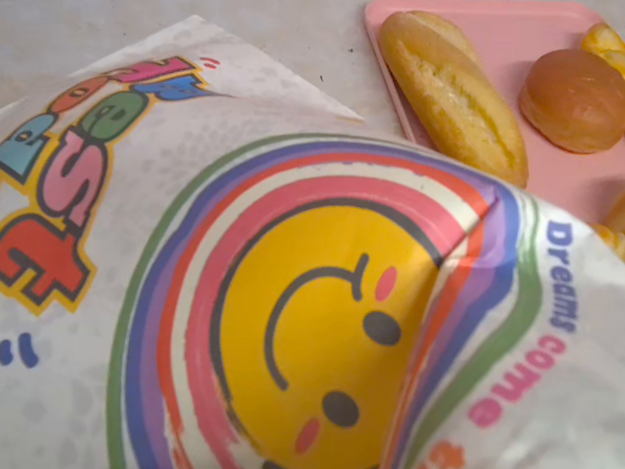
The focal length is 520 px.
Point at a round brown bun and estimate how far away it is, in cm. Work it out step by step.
Location: (576, 103)
Opposite edges: (555, 144), (600, 58)
Apparent size = √((600 − 555)² + (144 − 58)²) = 97 px
True size ≈ 8.0 cm
Depth = focal length × true size ÷ apparent size = 520 × 8.0 ÷ 97 = 42.9 cm
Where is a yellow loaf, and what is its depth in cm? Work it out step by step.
Location: (463, 112)
Opposite edges: (422, 122), (488, 81)
Apparent size = √((488 − 422)² + (122 − 81)²) = 78 px
True size ≈ 5.4 cm
Depth = focal length × true size ÷ apparent size = 520 × 5.4 ÷ 78 = 36.0 cm
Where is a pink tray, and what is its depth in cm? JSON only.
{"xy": [515, 29], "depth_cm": 52.3}
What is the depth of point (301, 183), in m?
0.147
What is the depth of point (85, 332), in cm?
14.6
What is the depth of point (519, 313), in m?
0.109
